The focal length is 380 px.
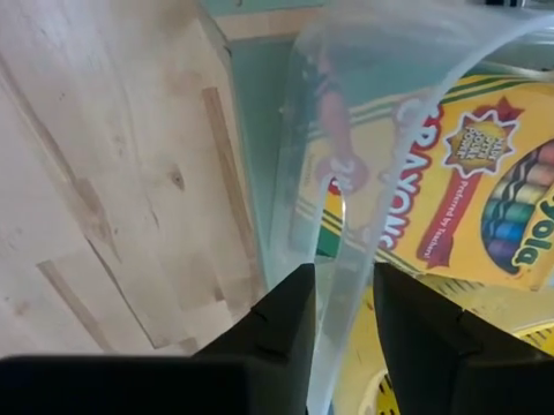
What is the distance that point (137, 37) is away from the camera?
249 millimetres

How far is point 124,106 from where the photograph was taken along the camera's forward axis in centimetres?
27.1

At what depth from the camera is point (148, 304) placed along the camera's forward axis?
1.261 feet

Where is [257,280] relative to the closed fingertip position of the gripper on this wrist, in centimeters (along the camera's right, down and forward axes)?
(-4.0, 5.9, 29.7)

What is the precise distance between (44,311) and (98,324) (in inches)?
1.90

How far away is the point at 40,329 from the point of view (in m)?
0.366

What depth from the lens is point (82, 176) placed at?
11.51 inches

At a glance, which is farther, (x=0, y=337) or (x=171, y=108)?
(x=0, y=337)

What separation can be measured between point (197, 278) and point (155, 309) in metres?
0.056

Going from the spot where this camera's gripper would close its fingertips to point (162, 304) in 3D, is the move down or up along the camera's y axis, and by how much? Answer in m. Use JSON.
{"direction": "down", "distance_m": 0.079}

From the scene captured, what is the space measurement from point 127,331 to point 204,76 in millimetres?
275

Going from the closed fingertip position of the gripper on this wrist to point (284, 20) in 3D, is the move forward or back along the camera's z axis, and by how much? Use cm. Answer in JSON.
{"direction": "forward", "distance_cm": 15.4}

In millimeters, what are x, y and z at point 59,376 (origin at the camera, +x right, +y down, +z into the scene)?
(-20, 16, 36)

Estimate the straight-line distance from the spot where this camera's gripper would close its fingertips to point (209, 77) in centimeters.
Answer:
21.1

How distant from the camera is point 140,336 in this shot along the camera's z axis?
40.9cm

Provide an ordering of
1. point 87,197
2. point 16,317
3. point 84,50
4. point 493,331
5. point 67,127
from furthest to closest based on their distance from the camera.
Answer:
point 16,317 > point 87,197 > point 67,127 > point 84,50 > point 493,331

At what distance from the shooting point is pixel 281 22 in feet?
0.862

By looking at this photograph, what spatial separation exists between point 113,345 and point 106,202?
0.595ft

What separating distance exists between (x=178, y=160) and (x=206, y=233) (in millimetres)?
78

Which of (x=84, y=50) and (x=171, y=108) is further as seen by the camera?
(x=171, y=108)

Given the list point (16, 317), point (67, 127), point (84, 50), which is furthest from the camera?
point (16, 317)

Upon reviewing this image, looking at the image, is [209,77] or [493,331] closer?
[493,331]

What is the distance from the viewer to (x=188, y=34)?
0.254 meters

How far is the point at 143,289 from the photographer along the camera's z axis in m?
0.372

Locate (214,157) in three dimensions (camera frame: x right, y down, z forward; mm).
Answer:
(-50, -41, 309)

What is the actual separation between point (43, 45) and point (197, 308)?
271mm

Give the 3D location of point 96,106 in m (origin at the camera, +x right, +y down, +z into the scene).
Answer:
(-0.122, -0.069, 0.267)
